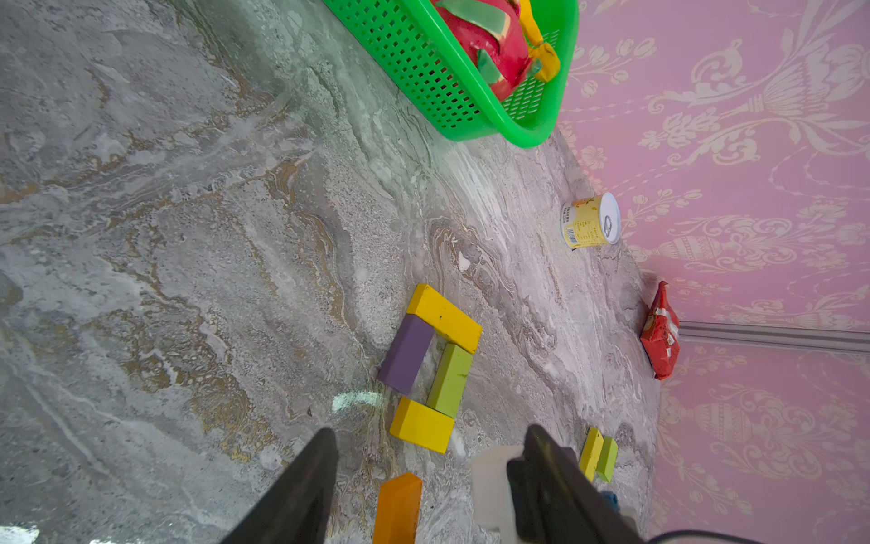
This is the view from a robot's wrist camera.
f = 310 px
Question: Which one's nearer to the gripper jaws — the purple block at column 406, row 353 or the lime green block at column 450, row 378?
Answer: purple block

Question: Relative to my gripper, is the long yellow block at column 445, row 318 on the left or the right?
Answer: right

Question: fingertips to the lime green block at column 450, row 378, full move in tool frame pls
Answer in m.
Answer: 0.019 right, 0.137 down, 0.158 forward

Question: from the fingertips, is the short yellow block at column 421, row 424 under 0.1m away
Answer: no

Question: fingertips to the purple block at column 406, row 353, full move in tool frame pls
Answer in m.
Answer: 0.022 left, 0.095 down, 0.144 forward

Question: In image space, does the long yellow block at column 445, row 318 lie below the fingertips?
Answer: no

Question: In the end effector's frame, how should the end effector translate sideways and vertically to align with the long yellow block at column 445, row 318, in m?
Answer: 0.014 right, 0.088 down

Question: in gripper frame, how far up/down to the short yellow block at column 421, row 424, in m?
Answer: 0.152 down

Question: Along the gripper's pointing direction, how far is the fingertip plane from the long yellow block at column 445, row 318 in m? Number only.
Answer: 0.184

